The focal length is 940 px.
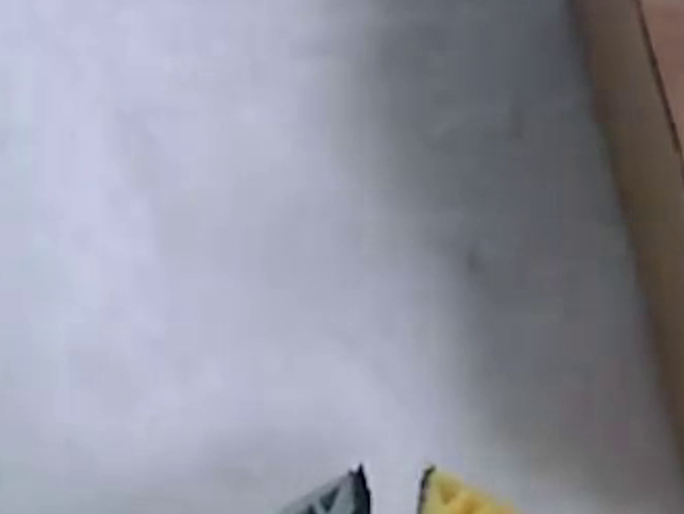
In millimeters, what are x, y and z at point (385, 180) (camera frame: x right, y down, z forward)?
(8, -14, 173)

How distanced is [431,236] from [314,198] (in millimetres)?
23

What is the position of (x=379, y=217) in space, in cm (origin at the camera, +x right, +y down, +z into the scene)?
(0.7, -0.7, 17.1)

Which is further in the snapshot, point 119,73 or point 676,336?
point 119,73

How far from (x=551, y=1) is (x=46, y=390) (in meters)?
0.117

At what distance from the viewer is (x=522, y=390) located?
15.9 cm

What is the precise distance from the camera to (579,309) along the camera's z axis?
0.162 meters

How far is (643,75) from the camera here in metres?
0.134

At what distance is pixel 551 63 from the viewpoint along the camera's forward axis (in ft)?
0.576

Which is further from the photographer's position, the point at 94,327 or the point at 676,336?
the point at 94,327

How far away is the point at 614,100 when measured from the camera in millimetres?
157

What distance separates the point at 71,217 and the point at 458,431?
8.1 cm

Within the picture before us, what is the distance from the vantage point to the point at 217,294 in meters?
0.171

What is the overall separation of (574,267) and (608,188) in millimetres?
16

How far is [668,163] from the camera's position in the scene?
0.430ft

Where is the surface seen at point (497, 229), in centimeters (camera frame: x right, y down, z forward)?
(2.8, -0.5, 16.8)

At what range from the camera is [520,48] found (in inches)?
6.97

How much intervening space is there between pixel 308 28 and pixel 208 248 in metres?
0.047

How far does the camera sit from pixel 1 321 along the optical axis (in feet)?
0.574
